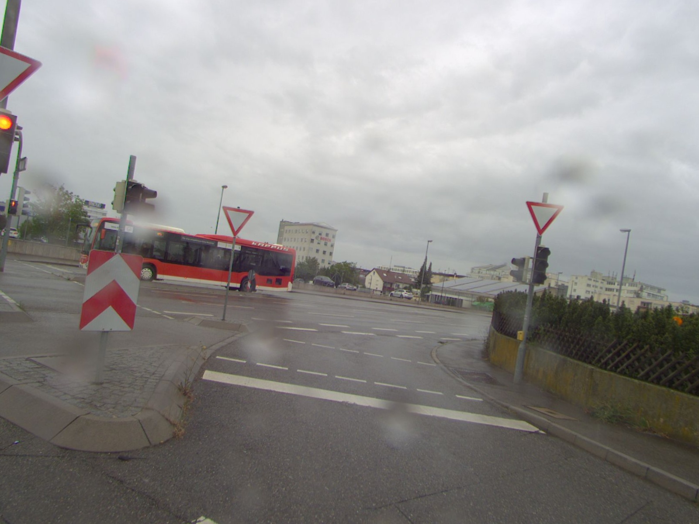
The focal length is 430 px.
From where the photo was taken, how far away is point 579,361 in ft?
28.3

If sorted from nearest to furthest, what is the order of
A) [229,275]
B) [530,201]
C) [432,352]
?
1. [530,201]
2. [432,352]
3. [229,275]

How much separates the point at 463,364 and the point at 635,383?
5.21 meters

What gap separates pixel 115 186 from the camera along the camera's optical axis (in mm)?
8265

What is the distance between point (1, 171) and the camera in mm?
6006

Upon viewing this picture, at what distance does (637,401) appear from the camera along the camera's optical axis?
7050 millimetres

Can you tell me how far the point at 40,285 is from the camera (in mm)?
3812

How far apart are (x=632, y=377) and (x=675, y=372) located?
63cm

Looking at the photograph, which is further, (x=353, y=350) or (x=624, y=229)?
(x=624, y=229)

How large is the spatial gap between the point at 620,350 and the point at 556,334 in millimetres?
2017

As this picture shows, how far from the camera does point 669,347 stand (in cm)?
691

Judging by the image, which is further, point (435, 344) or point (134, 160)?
point (435, 344)

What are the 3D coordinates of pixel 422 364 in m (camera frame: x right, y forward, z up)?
(1.85, 10.97, -2.52)

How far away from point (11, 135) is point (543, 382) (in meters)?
10.7

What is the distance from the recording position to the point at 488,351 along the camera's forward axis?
14.9m

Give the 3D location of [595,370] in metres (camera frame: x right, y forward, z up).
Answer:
(4.48, 7.89, -1.91)

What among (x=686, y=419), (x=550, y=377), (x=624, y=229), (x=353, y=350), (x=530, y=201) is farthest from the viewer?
(x=624, y=229)

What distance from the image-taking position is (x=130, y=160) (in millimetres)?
8238

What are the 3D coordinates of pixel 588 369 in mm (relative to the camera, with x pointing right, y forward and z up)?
(4458, 8077, -1937)

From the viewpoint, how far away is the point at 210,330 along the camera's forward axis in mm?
10120

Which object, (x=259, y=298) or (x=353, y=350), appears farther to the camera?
(x=259, y=298)

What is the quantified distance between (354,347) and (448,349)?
4.88 metres

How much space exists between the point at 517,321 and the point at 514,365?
4.17 ft
